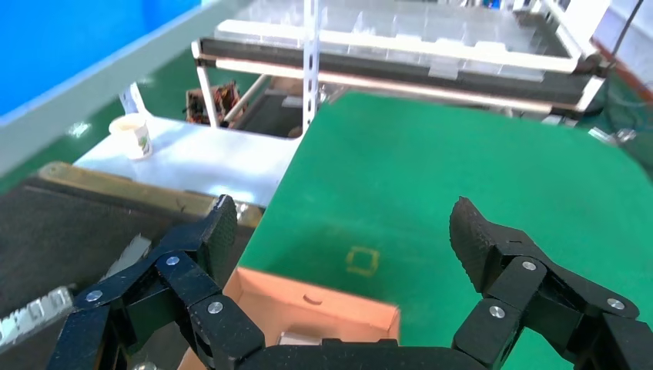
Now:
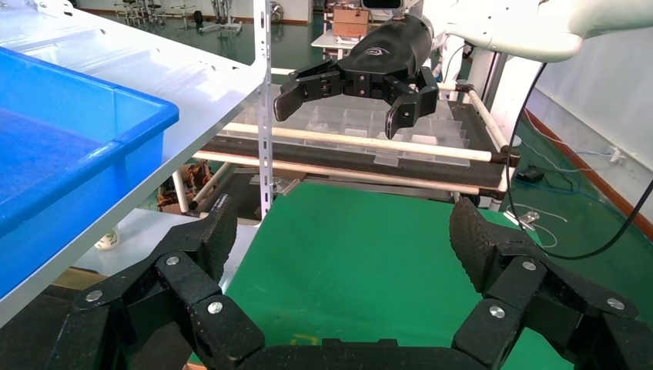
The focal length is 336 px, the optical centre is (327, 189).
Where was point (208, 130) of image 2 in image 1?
out of view
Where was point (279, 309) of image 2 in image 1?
[333, 220]
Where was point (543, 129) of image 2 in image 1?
[610, 57]
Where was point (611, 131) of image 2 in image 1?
out of view
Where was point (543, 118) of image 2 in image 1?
[612, 45]
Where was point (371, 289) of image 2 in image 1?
[436, 204]
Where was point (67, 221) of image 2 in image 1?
[79, 45]
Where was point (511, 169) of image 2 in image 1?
[599, 81]
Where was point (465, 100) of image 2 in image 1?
[535, 8]
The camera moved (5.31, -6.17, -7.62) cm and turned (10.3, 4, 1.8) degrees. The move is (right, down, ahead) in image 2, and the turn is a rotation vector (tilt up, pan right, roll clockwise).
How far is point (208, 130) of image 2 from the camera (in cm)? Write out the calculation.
In image 1: out of view, so can't triangulate
Estimated depth ~ 43.4 cm
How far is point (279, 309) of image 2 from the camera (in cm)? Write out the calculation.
In image 1: (333, 220)
Lens distortion: small
With the camera's turn undone = (333, 220) rotated by (-10.3, -4, -1.8) degrees = (311, 283)
Parallax in x = 311 - 279 = 32 px
Pixels from centre = 311 - 327 = -16 px
Depth = (focal length * move right - pixels from centre * move ahead) / parallax = (336 * 5.31 - (-16) * (-7.62)) / 32 = (1784.16 - 121.92) / 32 = 1662.24 / 32 = 51.9 cm
